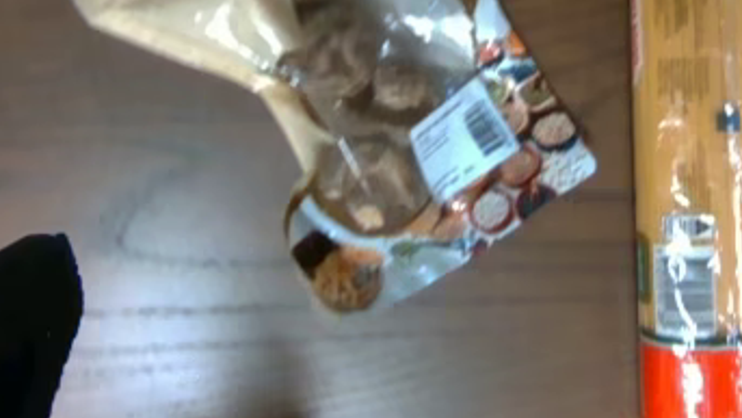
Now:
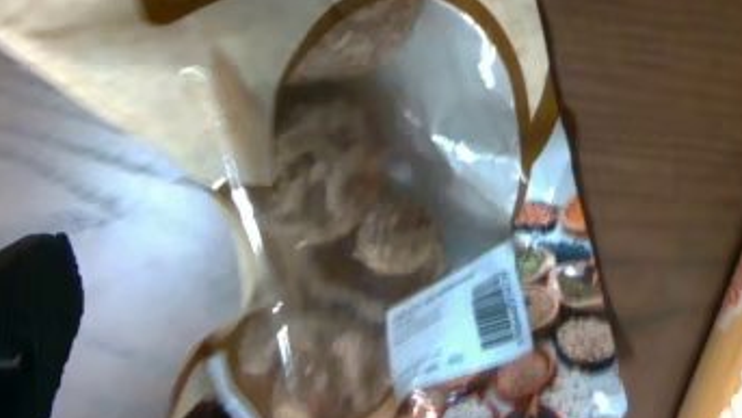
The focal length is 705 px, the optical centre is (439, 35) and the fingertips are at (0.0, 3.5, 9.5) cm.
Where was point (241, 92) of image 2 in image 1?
out of view
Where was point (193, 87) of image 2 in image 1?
[241, 1]
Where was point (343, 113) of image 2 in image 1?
[339, 10]
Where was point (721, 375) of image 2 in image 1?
[647, 114]
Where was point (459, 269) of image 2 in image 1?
[449, 99]
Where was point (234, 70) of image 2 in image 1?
out of view
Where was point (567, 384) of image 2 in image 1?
[551, 163]
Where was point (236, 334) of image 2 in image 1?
[314, 178]
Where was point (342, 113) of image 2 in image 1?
[338, 10]
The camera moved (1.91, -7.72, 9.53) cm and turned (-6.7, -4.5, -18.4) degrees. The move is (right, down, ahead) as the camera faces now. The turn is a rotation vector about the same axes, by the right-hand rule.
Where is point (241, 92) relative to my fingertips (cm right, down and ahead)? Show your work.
Same point in image 1: out of view, so can't triangulate
Estimated depth ≈ 17.8 cm
Right of the camera = (x − centre x) × depth ÷ focal length = (241 − 439) × 17.8 ÷ 705 = -5.0 cm
Down from the camera = (y − centre y) × depth ÷ focal length = (92 − 35) × 17.8 ÷ 705 = 1.4 cm
Offset = (right, down, depth) − fingertips = (-5.0, 1.4, 17.8) − (0.0, 3.5, 9.5) = (-5.0, -2.1, 8.3) cm
Would closing now pinch that exact spot? no
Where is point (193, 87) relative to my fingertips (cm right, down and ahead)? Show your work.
Same point in image 1: (241, 1)
Lens distortion: small
With the camera's turn undone = (241, 1) rotated by (6.7, 4.5, 18.4) degrees = (330, -132)
Shift in y = -132 − 87 = -219 px
Pixels from centre = -132 − 35 = -167 px
Depth = (focal length × move down − pixels from centre × move ahead) ÷ shift = (705 × (-7.72) − (-167) × 9.53) ÷ (-219) = (-5442.6 − (-1591.51)) ÷ (-219) = -3851.09 ÷ (-219) = 17.6 cm
Right of the camera = (x − centre x) × depth ÷ focal length = (193 − 439) × 17.6 ÷ 705 = -6.1 cm
Down from the camera = (y − centre y) × depth ÷ focal length = (87 − 35) × 17.6 ÷ 705 = 1.3 cm
Offset = (right, down, depth) − fingertips = (-6.1, 1.3, 17.6) − (0.0, 3.5, 9.5) = (-6.1, -2.2, 8.1) cm
Would closing now pinch that exact spot? no
